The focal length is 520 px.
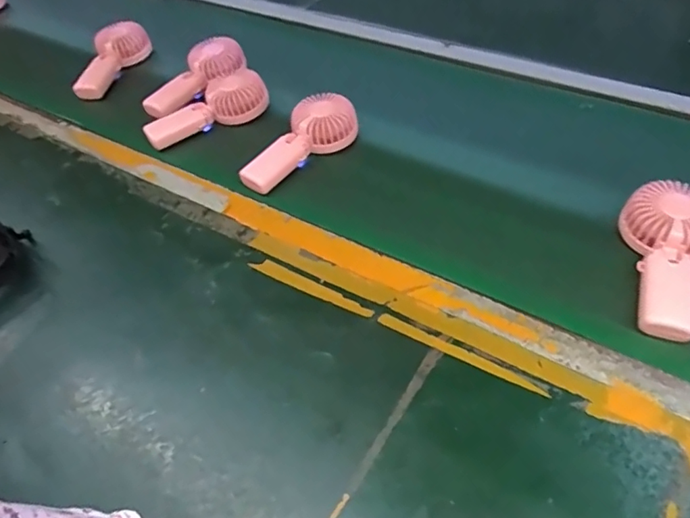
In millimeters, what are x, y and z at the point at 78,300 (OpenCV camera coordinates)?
(-293, 46, 574)

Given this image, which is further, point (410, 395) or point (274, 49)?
point (274, 49)

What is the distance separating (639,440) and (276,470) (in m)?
0.296

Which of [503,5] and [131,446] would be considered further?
[503,5]

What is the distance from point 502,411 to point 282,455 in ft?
0.626

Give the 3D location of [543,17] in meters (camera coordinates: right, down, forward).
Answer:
(0.376, -0.458, 0.990)

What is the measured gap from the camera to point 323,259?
0.569 m

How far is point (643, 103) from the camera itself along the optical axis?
0.689 meters

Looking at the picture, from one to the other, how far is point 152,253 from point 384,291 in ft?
0.884

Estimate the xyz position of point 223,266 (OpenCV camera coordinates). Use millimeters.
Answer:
(-134, 9, 573)

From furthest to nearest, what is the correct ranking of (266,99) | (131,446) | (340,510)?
(266,99) > (131,446) > (340,510)

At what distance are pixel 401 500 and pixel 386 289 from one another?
8.06 inches

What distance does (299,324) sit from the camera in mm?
520

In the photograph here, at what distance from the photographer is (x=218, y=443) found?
447 millimetres

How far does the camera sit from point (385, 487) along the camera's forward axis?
41.6cm

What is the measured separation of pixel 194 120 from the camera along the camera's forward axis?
73.5cm

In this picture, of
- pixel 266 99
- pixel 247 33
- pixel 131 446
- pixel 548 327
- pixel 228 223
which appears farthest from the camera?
pixel 247 33

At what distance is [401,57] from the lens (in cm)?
70.8

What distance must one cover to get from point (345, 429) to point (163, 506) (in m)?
0.156

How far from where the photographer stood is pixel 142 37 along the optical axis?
0.884 m

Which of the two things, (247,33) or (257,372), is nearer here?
(257,372)

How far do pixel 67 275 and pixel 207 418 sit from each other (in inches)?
10.37

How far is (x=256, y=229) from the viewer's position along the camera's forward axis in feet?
2.008
